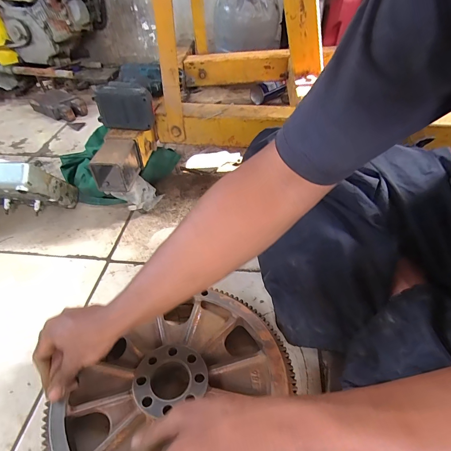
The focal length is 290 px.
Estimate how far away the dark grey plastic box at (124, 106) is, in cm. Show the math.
Opposite edges: (94, 99), (152, 99)
Physical size ≈ 11.9 cm
Size in pixels = 152 - 94 = 58 px
Distance from the camera = focal length × physical size / size in pixels = 290 × 11.9 / 58 = 59.5 cm
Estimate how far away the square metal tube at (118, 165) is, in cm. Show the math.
Opposite edges: (112, 138), (112, 194)
Physical size ≈ 11.4 cm
Size in pixels = 194 - 138 = 56 px
Distance from the camera = focal length × physical size / size in pixels = 290 × 11.4 / 56 = 59.0 cm
